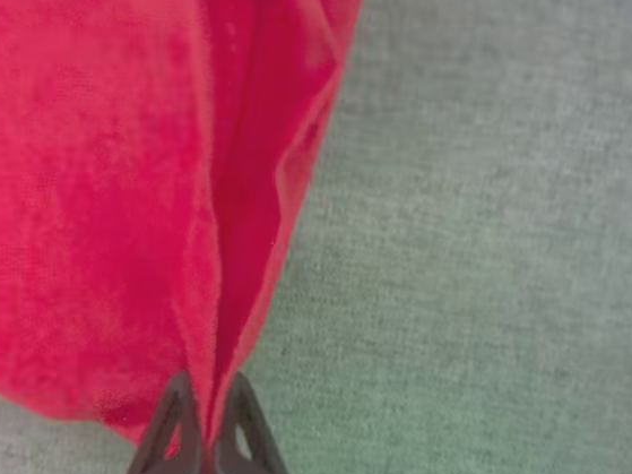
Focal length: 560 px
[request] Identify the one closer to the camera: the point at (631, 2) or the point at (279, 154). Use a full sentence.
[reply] Of the point at (631, 2) and the point at (279, 154), the camera is closer to the point at (279, 154).
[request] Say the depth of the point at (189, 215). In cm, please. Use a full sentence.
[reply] Measured from the camera, the point at (189, 215) is 10.4 centimetres away.
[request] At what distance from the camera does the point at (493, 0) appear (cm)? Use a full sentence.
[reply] The distance between the lens and the point at (493, 0) is 12.5 centimetres.
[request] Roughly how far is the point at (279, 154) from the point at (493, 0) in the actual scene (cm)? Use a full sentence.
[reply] The actual distance between the point at (279, 154) and the point at (493, 0) is close to 5.7 centimetres.
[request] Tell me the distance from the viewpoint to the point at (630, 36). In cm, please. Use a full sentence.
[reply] Relative to the camera, the point at (630, 36) sits at a depth of 13.0 centimetres.
